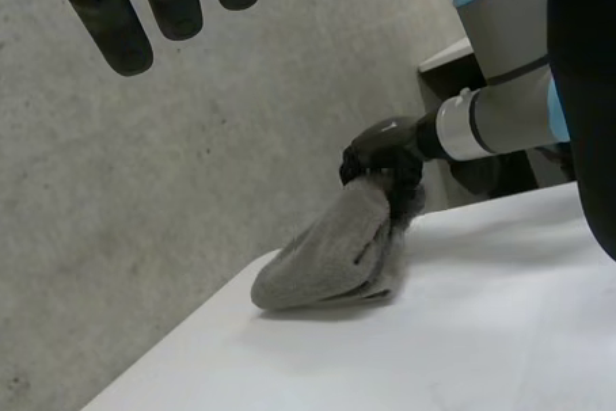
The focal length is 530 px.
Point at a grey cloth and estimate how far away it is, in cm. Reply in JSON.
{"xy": [345, 261], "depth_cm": 55.8}
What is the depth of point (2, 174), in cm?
64.0
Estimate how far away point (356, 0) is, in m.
1.489
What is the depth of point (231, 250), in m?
0.916
